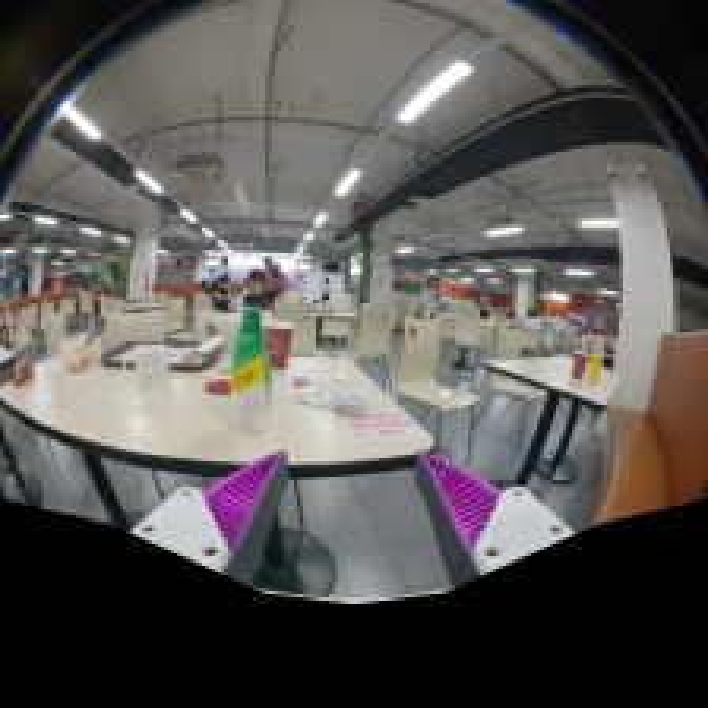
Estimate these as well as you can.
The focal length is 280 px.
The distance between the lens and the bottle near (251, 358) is 0.37 m.
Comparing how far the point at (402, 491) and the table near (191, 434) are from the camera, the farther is the point at (402, 491).
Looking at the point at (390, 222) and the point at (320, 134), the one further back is the point at (390, 222).
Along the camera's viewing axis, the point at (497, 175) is 3.79 m out.
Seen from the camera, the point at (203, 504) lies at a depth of 0.08 m.
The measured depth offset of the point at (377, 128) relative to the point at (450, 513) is 2.86 m.
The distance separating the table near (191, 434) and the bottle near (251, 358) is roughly 0.16 m.
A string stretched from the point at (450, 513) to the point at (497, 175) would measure 5.62 m.
